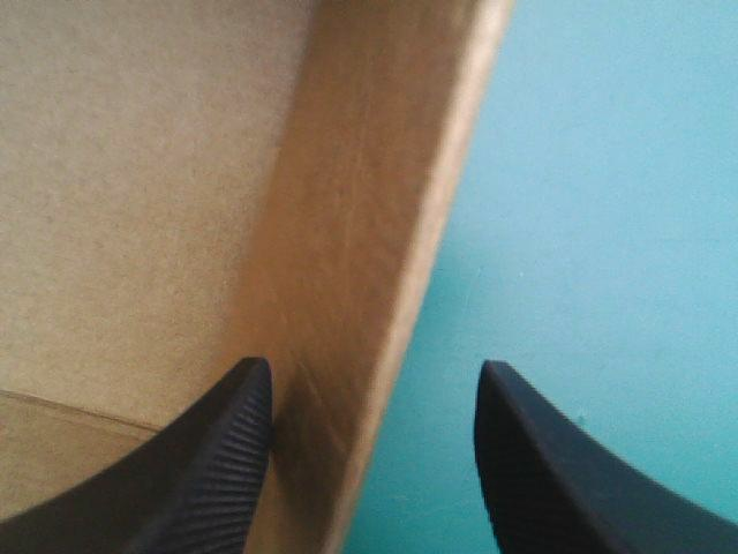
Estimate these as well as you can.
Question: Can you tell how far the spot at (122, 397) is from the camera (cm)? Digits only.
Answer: 19.3

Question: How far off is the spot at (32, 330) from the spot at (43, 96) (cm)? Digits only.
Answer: 7.6

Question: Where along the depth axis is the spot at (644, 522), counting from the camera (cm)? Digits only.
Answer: 6.6

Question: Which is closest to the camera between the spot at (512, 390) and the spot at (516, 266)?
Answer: spot at (512, 390)

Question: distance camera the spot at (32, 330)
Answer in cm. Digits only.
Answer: 19.1

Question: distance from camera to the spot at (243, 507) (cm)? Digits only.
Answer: 10.1

